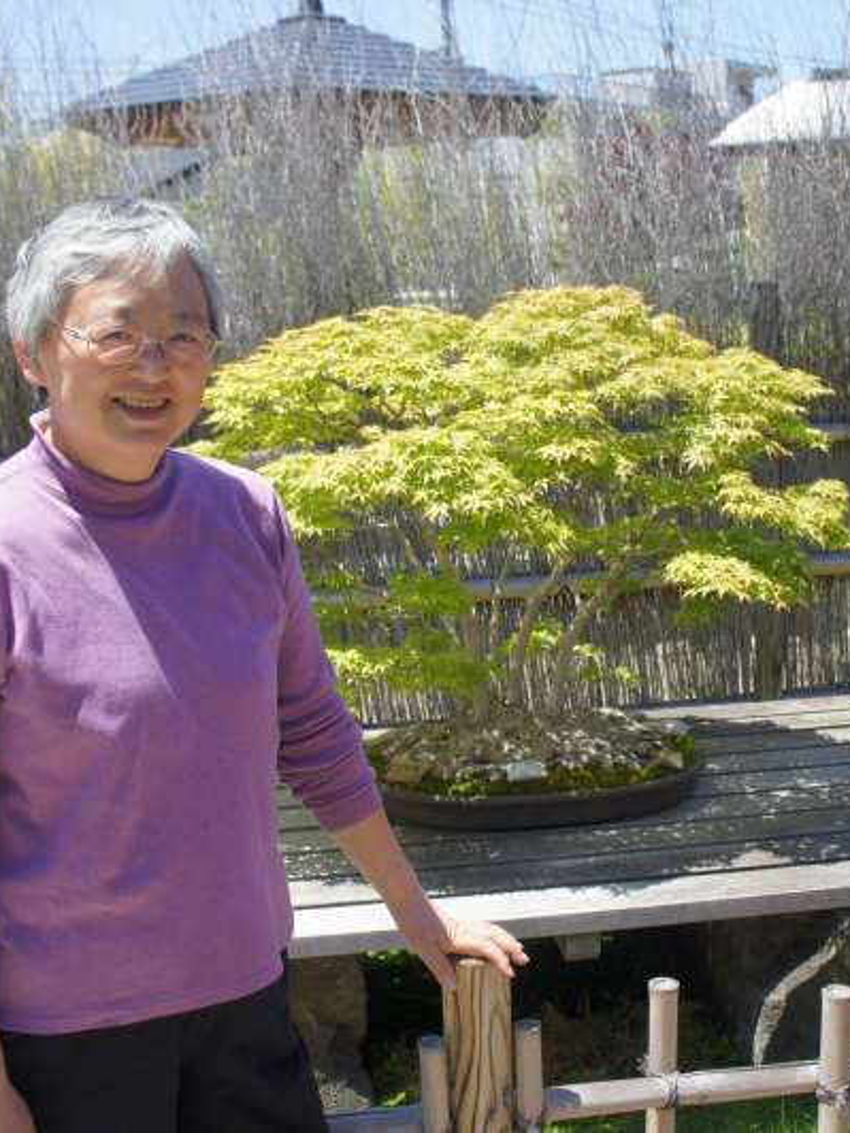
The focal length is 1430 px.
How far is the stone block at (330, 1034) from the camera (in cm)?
316.8
